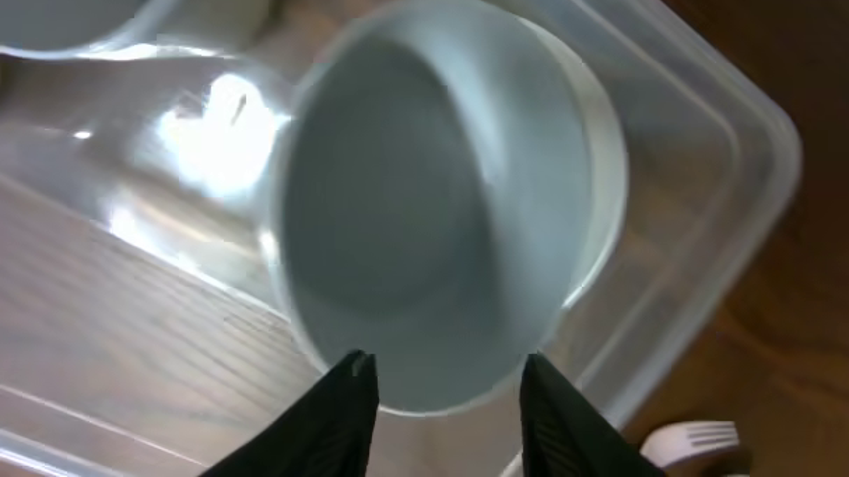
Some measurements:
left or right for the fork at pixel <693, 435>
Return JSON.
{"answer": "right"}

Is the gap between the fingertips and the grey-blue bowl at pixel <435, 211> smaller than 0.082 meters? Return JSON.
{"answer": false}

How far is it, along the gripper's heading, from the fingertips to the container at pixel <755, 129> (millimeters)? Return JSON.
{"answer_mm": 150}

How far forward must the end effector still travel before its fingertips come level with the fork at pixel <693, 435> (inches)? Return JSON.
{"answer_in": 4.7}

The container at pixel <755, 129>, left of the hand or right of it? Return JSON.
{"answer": "right"}

